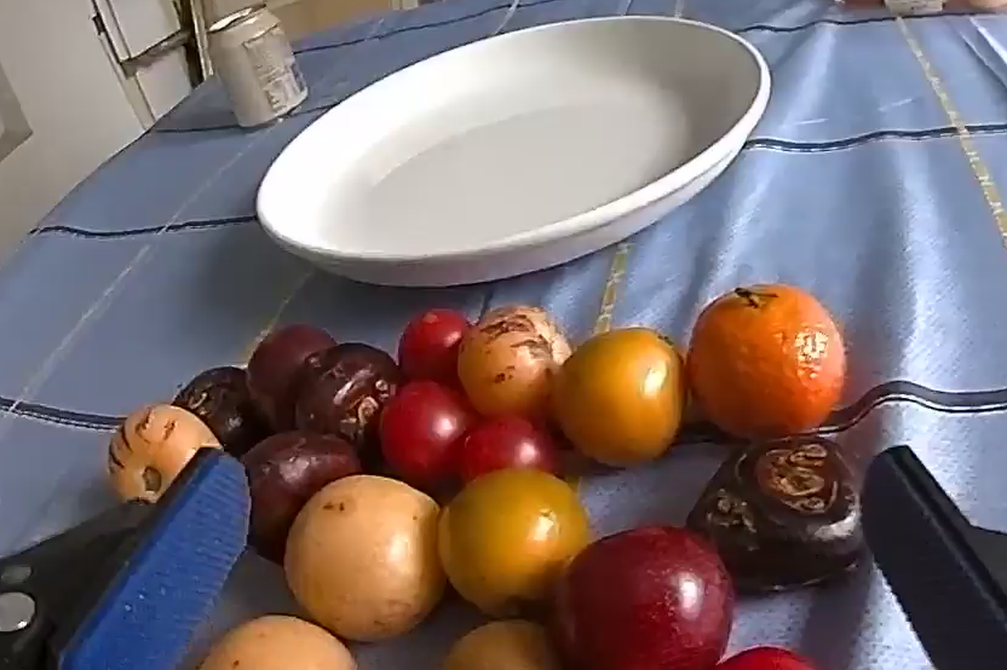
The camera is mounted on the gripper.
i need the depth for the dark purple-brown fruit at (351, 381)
about 22.2 cm
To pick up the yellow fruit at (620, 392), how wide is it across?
about 3.7 cm
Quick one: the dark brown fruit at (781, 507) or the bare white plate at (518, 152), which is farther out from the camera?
the bare white plate
